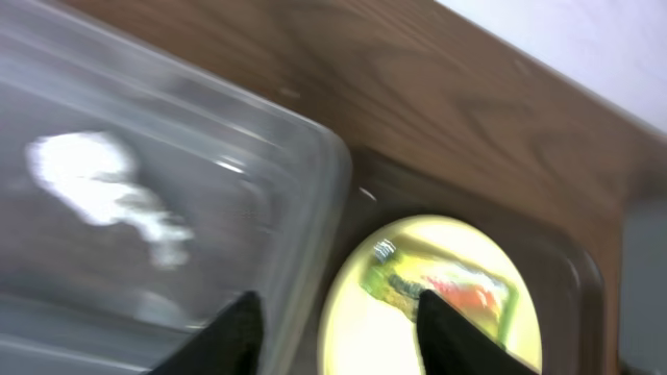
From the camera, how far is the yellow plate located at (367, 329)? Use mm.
247
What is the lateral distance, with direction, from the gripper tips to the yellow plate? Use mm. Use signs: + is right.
23
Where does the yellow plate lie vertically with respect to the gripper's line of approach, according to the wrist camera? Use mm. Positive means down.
129
